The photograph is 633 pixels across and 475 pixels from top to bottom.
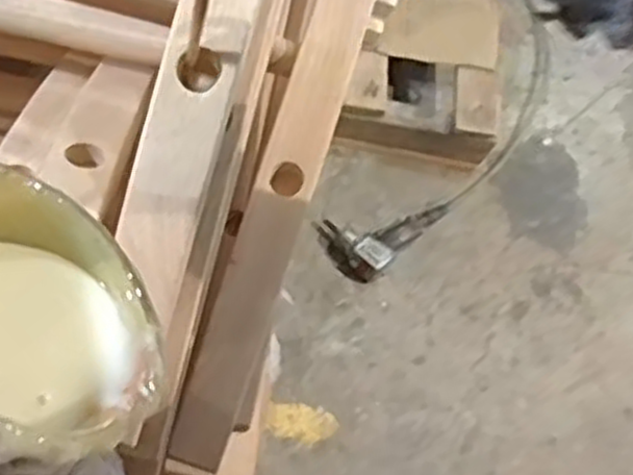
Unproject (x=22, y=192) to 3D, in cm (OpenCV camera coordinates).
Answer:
(-7.8, -1.2, 20.3)

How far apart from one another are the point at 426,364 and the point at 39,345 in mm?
1335

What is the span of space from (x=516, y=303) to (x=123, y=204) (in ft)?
4.414

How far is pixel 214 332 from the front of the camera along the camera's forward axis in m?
0.424

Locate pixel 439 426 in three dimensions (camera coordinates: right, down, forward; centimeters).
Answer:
(19.9, 32.5, 141.0)

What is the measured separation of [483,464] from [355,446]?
212 millimetres

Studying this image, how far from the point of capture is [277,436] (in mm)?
1346

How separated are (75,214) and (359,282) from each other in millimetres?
1329

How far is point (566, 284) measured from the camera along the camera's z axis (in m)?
1.632

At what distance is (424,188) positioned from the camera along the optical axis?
1768 millimetres

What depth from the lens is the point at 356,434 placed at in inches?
54.39

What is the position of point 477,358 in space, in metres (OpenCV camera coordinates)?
(0.277, 0.222, 1.510)

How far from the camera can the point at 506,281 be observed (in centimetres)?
161.8

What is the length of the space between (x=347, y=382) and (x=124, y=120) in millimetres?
1105

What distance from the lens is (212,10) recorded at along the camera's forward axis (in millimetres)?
325

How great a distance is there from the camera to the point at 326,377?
4.668 feet

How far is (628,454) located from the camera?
4.823 feet
